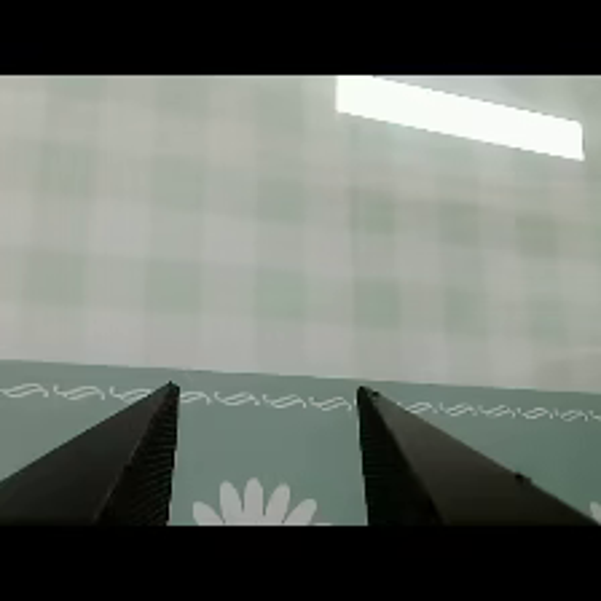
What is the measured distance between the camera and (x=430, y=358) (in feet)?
1.652

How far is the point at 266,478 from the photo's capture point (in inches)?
17.23

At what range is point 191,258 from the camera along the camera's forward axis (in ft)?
1.526

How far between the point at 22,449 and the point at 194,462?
107 mm

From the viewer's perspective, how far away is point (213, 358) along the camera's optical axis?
17.75 inches

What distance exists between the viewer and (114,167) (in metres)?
0.466

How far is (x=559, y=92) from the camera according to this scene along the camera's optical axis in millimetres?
624

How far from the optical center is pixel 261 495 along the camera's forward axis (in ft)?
1.421

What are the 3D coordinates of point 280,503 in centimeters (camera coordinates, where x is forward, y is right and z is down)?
(43.5, 0.0, 13.0)

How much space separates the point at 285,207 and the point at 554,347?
255 millimetres

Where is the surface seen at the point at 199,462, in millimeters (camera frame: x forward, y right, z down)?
(427, -53, 101)

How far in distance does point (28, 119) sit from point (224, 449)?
0.886 ft

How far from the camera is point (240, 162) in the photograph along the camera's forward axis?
49.7 centimetres

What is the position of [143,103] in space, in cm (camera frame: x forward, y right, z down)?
(48.6, -10.3, -15.7)

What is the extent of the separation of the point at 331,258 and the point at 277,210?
5.6 centimetres

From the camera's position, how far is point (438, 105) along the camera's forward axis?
1.877ft

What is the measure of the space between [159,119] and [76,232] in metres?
0.111

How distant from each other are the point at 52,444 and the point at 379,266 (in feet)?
0.896
